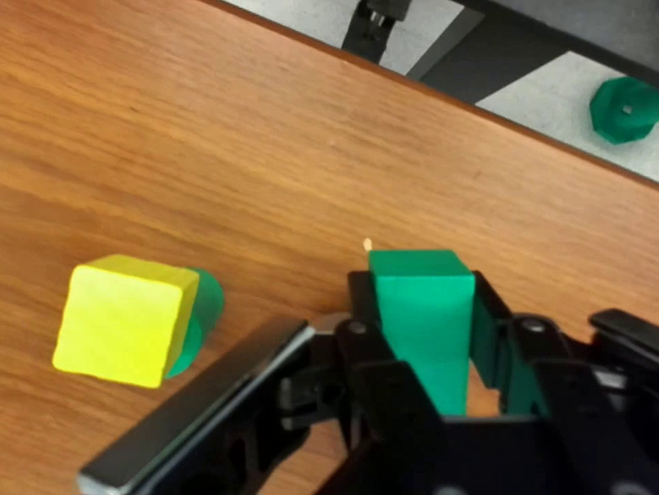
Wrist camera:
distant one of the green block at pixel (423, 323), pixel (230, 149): pixel (230, 149)
